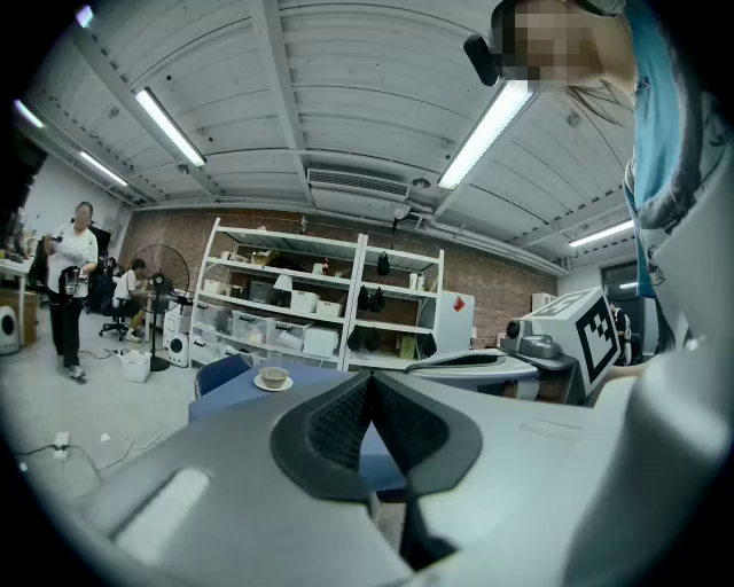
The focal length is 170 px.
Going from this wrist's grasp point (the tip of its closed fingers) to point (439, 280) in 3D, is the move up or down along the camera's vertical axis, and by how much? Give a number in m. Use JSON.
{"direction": "up", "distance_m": 0.158}

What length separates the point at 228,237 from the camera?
2335 millimetres

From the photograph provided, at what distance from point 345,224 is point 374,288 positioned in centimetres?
130.4

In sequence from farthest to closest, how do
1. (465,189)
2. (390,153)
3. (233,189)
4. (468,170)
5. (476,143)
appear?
(233,189) → (465,189) → (390,153) → (468,170) → (476,143)

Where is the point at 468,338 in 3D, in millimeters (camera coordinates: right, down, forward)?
(1218, 612, 1928)

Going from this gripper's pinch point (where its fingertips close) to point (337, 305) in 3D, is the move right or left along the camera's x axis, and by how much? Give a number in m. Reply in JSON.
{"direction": "left", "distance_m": 0.344}

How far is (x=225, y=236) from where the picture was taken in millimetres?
2330

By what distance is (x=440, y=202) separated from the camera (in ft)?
6.988

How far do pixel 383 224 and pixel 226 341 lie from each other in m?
2.538

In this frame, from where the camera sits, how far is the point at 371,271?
8.154ft

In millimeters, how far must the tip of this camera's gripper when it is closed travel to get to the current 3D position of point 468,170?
1817

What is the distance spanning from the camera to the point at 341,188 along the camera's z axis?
2.020 metres

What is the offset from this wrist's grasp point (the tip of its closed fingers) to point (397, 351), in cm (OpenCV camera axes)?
(34.9, 75.0, 203.6)

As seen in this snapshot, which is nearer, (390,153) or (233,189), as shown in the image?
(390,153)

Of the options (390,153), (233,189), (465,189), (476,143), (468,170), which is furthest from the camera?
(233,189)

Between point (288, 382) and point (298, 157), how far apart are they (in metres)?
2.163

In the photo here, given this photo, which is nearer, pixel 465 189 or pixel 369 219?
pixel 465 189

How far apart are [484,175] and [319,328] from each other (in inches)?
104.29

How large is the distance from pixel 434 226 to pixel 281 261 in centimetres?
206.2

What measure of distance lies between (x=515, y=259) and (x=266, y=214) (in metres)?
4.529

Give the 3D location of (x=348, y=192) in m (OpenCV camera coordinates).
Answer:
(-0.278, -1.252, 2.041)

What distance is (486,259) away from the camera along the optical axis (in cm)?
277.2

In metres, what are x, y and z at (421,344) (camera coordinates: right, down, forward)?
(0.645, 0.691, 2.059)

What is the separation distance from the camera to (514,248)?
7.816 ft

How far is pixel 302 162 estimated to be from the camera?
1677 millimetres

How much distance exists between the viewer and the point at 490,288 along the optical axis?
271.2 centimetres

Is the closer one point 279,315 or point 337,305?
point 337,305
